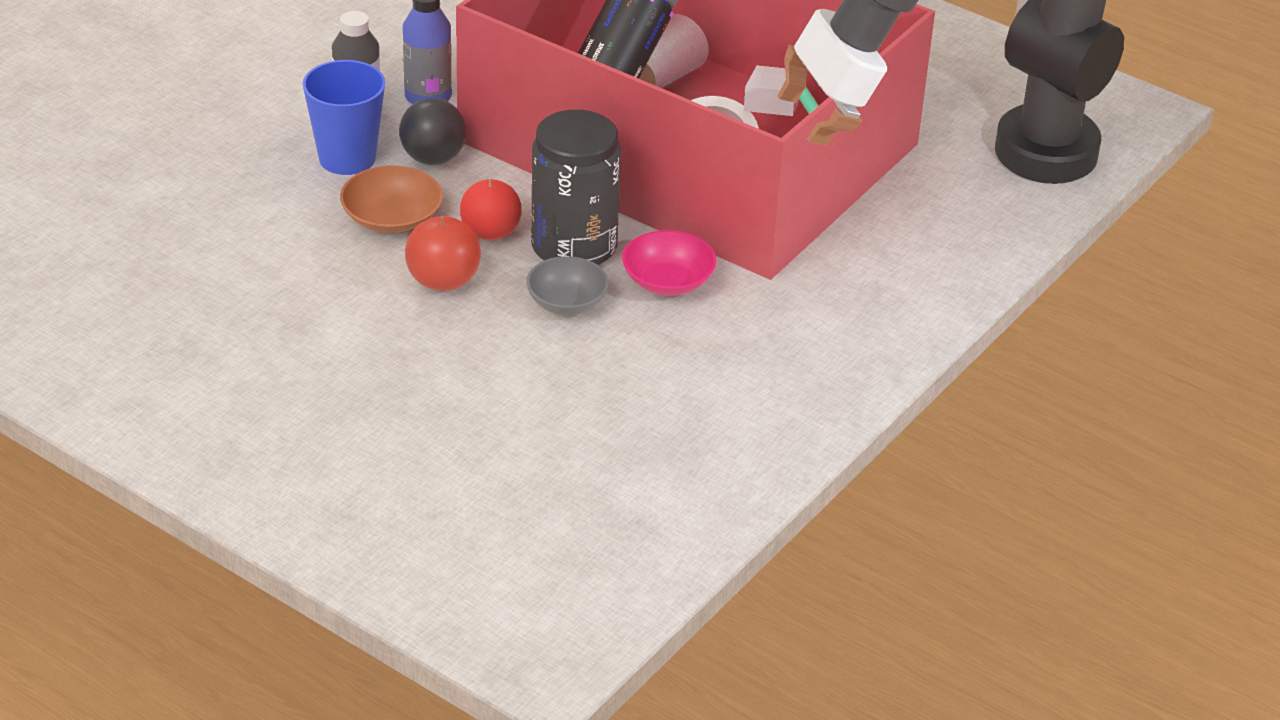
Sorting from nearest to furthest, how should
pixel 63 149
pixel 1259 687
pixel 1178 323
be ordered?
pixel 63 149
pixel 1259 687
pixel 1178 323

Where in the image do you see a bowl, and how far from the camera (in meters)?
(391, 198), 2.642 meters

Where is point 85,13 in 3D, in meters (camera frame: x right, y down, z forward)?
(-0.634, -0.396, 2.897)

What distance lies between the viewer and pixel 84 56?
2.830 metres

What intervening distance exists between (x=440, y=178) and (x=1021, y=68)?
2.047 feet

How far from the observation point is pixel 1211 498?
361.4 cm

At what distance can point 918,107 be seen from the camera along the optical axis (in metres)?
2.718

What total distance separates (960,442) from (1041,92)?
3.590 feet

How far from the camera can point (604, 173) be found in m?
2.496

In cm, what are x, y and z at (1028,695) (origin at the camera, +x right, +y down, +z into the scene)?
(50.7, 43.8, 331.0)

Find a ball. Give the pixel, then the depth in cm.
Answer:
(432, 131), 264.7 cm

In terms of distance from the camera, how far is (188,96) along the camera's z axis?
277.8 centimetres

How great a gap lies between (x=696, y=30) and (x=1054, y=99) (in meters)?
0.408

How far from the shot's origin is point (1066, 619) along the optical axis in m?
3.419

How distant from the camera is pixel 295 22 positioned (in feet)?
9.511

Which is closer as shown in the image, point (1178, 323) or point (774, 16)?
point (774, 16)

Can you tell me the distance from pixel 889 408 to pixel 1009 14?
230.3 cm

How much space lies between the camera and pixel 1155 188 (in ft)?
13.738

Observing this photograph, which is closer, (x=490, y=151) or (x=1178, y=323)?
(x=490, y=151)
